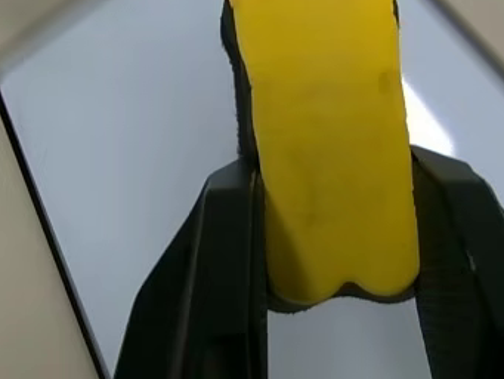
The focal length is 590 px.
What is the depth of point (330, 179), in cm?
8.4
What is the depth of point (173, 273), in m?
0.07
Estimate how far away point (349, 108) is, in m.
0.09
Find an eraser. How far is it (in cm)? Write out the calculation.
Location: (322, 120)
Edges: (251, 123), (406, 110)
Apparent span = sqrt((406 - 251)**2 + (123 - 110)**2) = 156 px
Real span ~ 2.3 cm
Depth = focal length * real span / apparent span = 590 * 2.3 / 156 = 8.7 cm
